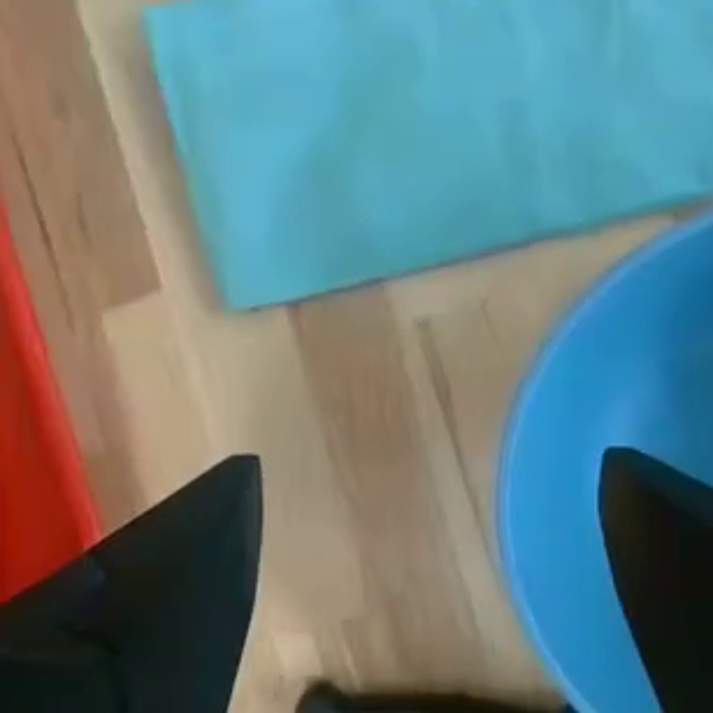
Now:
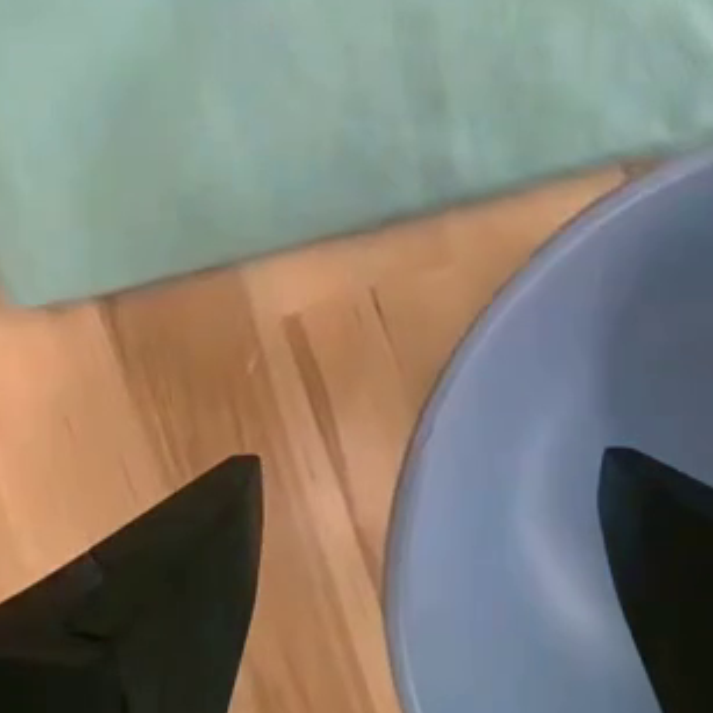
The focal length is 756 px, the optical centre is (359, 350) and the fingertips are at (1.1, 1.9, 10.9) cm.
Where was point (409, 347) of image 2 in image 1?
[509, 344]
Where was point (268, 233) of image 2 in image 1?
[406, 259]
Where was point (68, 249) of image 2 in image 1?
[267, 269]
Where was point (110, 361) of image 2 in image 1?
[293, 349]
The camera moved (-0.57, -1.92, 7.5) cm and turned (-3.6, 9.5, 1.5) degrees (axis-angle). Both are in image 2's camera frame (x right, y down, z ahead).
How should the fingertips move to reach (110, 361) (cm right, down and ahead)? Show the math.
Same point in image 1: (293, 349)
Lens distortion: small
Without the rotation = (293, 349) rotated by (3.6, -9.5, -1.5) degrees = (163, 304)
Shift in y = 304 - 361 = -57 px
Pixels from centre = 304 - 350 = -46 px
Depth = (focal length * move down - pixels from centre * move ahead) / shift = (756 * (-1.92) - (-46) * 7.5) / (-57) = (-1451.52 - (-345)) / (-57) = -1106.52 / (-57) = 19.4 cm
Right of the camera = (x - centre x) * depth / focal length = (110 - 359) * 19.4 / 756 = -6.4 cm
Down from the camera = (y - centre y) * depth / focal length = (361 - 350) * 19.4 / 756 = 0.3 cm
From the fingertips = (right, down, depth) - fingertips = (-6.4, 0.3, 19.4) - (1.1, 1.9, 10.9) = (-7.5, -1.6, 8.5) cm
Between the fingers? no
